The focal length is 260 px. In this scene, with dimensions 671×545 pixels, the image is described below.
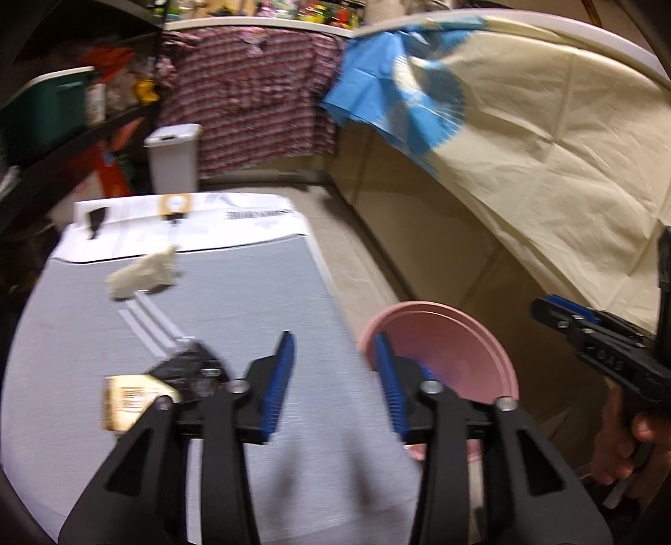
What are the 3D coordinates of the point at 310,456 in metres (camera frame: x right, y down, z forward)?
(-0.020, 0.145, 0.166)

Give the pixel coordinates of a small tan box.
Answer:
[126, 403]

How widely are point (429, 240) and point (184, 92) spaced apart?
3.524 ft

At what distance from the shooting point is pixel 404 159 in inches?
25.29

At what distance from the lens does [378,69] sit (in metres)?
0.603

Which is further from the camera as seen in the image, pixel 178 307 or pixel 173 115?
pixel 173 115

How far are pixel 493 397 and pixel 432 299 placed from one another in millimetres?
323

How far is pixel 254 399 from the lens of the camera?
0.071 m

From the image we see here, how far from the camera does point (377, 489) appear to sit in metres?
0.147

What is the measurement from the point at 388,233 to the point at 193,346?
673mm

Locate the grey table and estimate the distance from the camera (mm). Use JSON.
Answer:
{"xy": [252, 294], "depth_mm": 281}

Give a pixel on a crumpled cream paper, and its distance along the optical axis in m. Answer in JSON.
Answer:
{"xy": [145, 275], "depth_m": 0.236}

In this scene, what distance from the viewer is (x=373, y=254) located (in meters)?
0.941

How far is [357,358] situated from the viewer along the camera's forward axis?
0.238 m

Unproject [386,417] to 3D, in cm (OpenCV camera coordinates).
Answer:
(4.4, 12.5, 19.6)

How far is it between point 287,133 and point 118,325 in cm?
104.5

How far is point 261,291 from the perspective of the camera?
28.6cm

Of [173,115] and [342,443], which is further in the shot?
[173,115]

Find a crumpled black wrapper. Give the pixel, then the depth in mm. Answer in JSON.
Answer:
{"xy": [189, 367], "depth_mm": 176}

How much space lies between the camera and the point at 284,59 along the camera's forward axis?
77.6cm

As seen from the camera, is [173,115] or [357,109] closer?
[357,109]
